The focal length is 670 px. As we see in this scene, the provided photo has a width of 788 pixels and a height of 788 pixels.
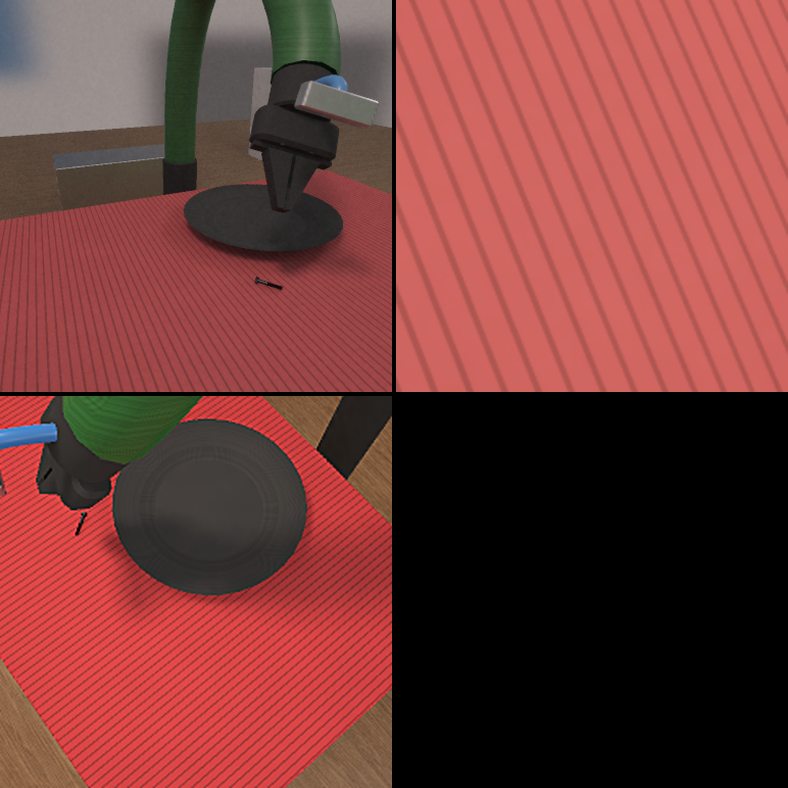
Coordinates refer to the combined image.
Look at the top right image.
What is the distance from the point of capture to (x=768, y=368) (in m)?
0.22

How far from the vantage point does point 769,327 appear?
8.82 inches

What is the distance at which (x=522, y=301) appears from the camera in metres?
0.21

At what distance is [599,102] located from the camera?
23.3 centimetres
